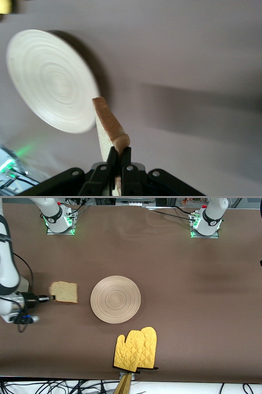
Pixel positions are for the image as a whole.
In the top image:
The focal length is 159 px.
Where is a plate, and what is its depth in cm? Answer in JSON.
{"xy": [49, 98], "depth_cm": 48.7}
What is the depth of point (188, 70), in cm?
30.5
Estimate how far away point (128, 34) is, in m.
0.32
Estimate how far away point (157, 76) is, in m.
0.34
